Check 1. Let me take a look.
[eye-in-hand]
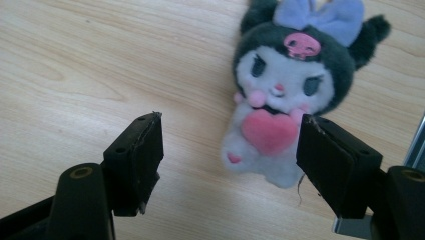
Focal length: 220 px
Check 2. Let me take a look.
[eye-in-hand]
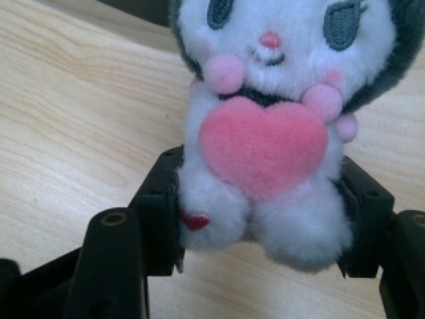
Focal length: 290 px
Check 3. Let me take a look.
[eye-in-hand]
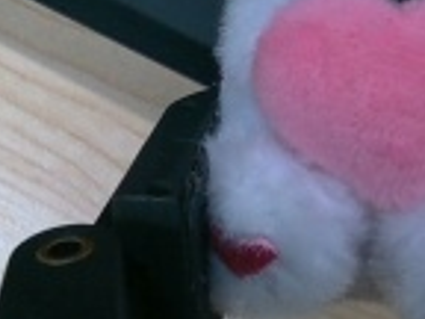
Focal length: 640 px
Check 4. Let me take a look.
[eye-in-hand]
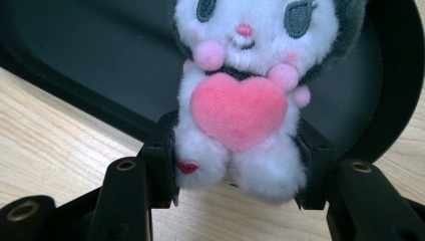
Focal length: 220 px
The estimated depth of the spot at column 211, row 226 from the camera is 14.1 centimeters.
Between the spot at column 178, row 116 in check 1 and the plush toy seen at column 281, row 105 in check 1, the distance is 7.9 centimeters.
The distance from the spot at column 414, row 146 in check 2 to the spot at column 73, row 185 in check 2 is 20.4 centimeters.
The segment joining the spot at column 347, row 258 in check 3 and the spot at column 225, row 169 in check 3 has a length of 1.8 centimeters.
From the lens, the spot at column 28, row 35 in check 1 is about 15.9 centimeters away.
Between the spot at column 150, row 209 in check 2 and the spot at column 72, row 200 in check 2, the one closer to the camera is the spot at column 150, row 209 in check 2.
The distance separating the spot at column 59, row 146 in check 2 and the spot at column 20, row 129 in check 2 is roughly 2.5 centimeters.
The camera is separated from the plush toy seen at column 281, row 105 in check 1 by 12.4 centimeters.
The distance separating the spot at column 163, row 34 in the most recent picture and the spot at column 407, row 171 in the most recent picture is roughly 18.4 centimeters.
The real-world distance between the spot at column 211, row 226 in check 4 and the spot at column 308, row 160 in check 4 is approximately 9.2 centimeters.
